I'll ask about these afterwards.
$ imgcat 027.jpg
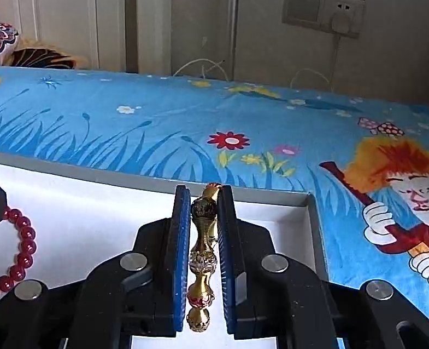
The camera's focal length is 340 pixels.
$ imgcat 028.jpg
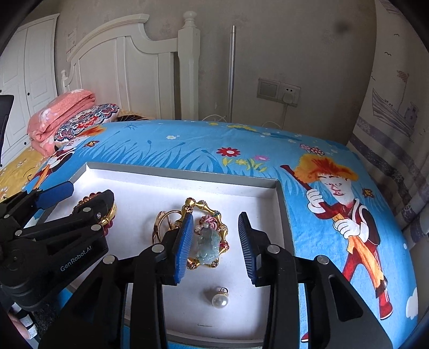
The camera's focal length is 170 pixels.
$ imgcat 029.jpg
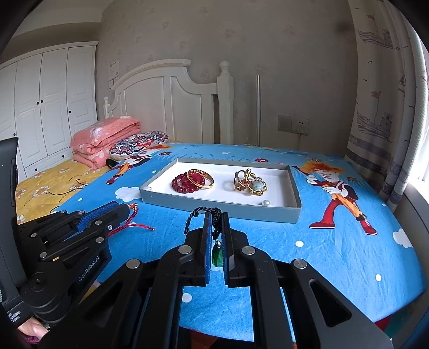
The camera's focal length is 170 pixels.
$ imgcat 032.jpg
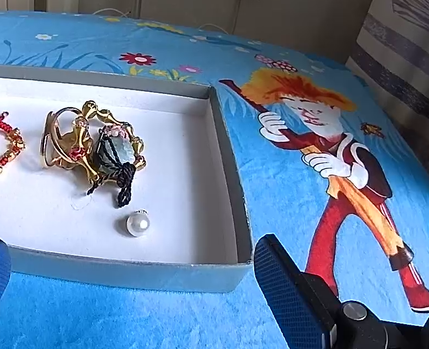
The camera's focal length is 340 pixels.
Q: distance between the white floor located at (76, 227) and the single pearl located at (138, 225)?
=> 3.7 cm
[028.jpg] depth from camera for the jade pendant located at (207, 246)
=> 13.1 cm
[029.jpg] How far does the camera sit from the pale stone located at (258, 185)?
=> 31.1 cm
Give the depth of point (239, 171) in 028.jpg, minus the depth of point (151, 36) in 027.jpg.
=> -47.3 cm
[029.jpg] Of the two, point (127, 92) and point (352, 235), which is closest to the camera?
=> point (352, 235)
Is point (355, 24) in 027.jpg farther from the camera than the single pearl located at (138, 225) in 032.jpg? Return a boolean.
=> true
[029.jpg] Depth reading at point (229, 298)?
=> 14.5 cm
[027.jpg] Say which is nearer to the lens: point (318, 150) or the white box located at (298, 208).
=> the white box located at (298, 208)
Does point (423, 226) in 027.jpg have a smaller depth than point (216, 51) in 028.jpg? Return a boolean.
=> true
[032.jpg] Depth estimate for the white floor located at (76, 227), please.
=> 18.5 cm
